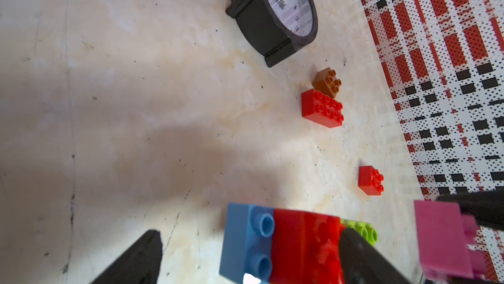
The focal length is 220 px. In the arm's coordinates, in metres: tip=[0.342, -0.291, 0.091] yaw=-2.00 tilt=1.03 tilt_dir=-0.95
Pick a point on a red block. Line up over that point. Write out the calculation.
Red block: pixel (305, 247)
Going straight down, the gripper lands at: (240, 238)
Offset right in the picture ≈ 0.021 m
Offset up in the picture ≈ -0.003 m
Picture right, in the arm's axes = (cos(yaw), sin(yaw)) = (cos(-2.00), sin(-2.00)) = (-0.416, -0.909)
Picture up, in the arm's axes = (-sin(yaw), cos(yaw)) = (0.909, -0.416)
Move = offset right × picture right + offset up × picture up = 0.021 × (-0.416, -0.909) + (-0.003) × (0.909, -0.416) = (-0.011, -0.018) m
Goal = tip + move = (0.342, -0.291) + (-0.011, -0.018) = (0.331, -0.309) m
Distance to move = √((-0.011)² + (-0.018)²) = 0.021 m
Already lined up (within 0.02 m)? 0.021 ≥ 0.02, so no
